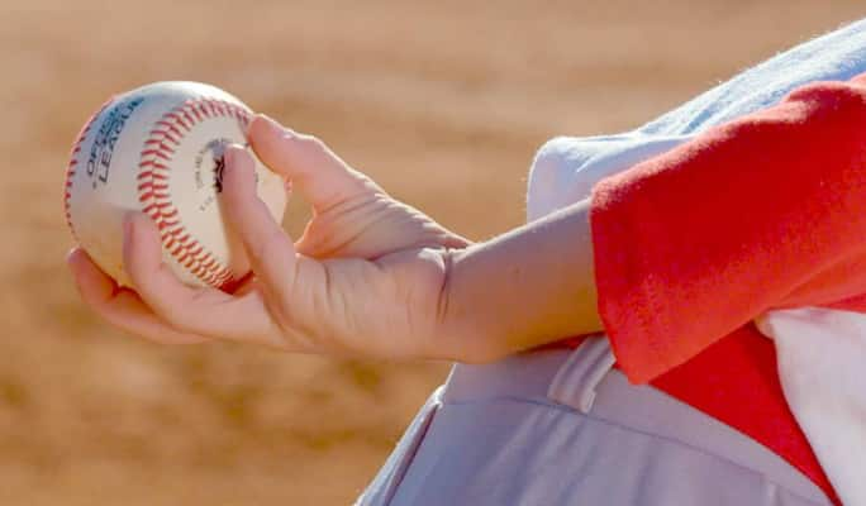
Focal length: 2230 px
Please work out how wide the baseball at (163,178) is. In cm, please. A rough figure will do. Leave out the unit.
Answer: 7
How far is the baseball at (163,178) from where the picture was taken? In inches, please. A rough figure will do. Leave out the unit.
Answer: 29
